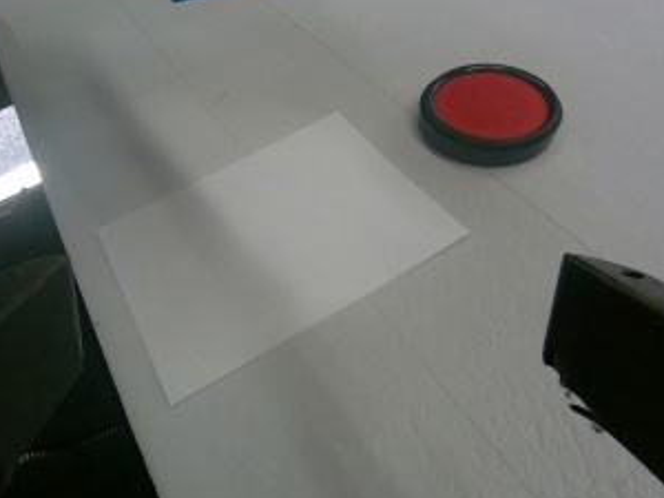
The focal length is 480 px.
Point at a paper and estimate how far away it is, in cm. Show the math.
Pixel: (279, 244)
Edge pixels: (134, 317), (409, 179)
Size in pixels = sqrt((409 - 134)^2 + (317 - 179)^2) = 308 px
True size ≈ 14.7 cm
Distance from the camera = focal length * true size / size in pixels = 480 * 14.7 / 308 = 22.9 cm
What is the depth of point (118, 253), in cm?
23.6
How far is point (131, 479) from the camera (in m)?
0.175
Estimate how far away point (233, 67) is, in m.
0.316
